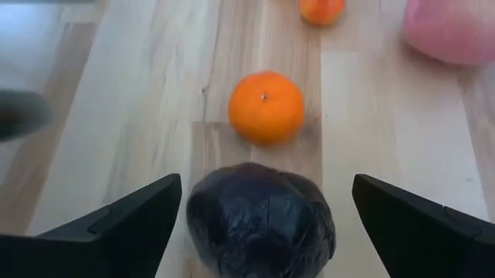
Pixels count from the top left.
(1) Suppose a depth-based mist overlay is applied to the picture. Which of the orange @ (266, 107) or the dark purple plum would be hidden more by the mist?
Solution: the orange
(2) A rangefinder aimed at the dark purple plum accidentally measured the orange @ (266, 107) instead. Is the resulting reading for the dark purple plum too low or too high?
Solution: too high
